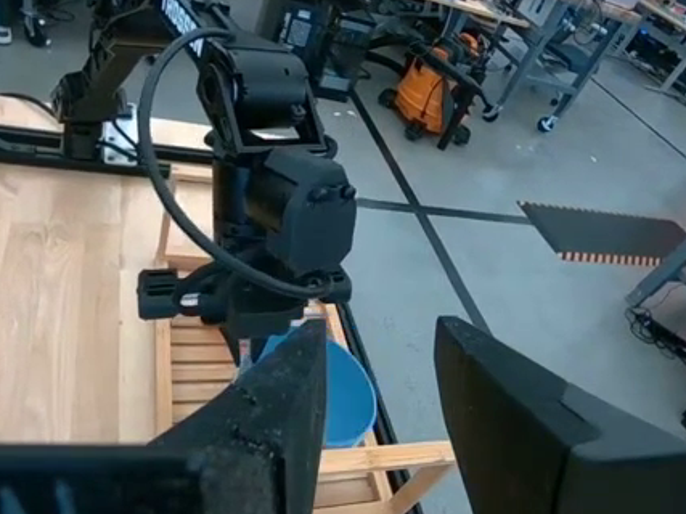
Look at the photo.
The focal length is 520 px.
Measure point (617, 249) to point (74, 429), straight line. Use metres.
3.10
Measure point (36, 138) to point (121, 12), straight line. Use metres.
0.41
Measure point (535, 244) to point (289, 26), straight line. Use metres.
1.77
